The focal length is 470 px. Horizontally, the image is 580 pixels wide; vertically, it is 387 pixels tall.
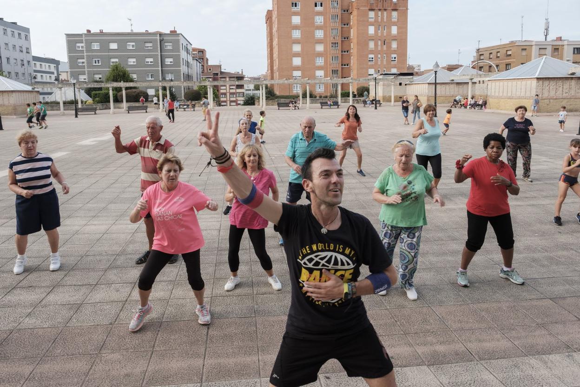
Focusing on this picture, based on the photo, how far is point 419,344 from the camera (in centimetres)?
407

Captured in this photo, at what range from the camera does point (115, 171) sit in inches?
515

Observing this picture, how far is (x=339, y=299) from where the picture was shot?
259cm

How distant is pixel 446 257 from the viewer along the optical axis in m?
6.23

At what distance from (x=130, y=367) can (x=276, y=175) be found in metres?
8.45

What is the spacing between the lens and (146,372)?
3.69 meters

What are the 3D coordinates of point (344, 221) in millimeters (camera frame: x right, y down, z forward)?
(309, 159, 2650)

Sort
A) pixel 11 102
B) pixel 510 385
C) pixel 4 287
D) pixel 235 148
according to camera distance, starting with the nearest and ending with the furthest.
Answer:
pixel 510 385, pixel 4 287, pixel 235 148, pixel 11 102

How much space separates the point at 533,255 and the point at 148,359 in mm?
5050

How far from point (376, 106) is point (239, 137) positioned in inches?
1654

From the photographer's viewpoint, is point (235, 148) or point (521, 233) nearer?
point (521, 233)

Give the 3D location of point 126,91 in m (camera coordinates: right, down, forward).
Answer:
(-21.74, -13.48, 62.19)

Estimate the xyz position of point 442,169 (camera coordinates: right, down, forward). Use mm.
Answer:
(4111, -657, 12617)

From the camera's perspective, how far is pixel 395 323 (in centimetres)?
446

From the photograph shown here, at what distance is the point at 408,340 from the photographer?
4145 millimetres

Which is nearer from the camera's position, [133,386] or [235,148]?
[133,386]

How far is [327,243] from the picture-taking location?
2.57 metres

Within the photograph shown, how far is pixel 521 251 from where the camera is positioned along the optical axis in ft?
21.0

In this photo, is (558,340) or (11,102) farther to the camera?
(11,102)

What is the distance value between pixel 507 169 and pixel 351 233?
133 inches

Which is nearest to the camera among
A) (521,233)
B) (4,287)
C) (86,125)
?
(4,287)

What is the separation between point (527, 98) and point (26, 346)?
3708 cm

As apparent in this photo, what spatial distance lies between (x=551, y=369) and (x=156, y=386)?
3.04 metres
